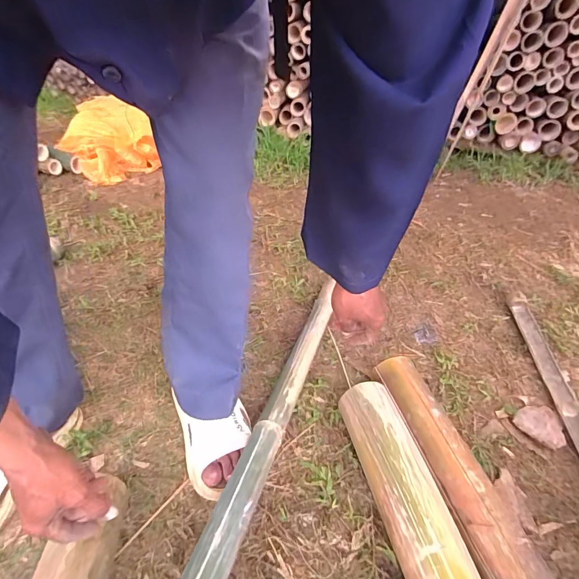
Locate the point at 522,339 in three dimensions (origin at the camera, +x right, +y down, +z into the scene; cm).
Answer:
(53.8, 12.1, 92.8)

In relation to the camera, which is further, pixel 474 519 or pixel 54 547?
pixel 474 519

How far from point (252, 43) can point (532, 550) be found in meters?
0.674

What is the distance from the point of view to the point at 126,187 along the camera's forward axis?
1.390m

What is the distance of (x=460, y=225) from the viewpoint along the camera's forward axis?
1392 mm

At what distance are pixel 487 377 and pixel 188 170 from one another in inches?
29.19

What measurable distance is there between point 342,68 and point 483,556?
572 millimetres

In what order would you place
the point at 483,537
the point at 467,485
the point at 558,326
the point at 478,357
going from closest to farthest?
the point at 483,537
the point at 467,485
the point at 478,357
the point at 558,326

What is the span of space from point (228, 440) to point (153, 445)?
13.6 centimetres

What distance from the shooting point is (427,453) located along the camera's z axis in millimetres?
606

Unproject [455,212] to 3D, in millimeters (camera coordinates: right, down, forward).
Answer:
(597, -274, 1463)

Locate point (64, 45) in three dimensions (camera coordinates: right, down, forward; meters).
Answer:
(-0.156, -0.168, 0.267)

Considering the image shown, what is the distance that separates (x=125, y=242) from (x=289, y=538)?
0.885m

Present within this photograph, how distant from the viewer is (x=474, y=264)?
1.204 metres

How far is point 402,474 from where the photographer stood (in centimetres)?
54.4

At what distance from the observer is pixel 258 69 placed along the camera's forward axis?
0.394m

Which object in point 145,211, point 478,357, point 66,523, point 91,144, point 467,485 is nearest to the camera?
point 66,523

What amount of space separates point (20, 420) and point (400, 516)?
473 mm

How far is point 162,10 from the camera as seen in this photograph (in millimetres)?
301

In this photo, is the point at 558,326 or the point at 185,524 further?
the point at 558,326

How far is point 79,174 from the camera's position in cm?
139.1

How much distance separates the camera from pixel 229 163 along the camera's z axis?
40.7cm

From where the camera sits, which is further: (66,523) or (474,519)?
(474,519)
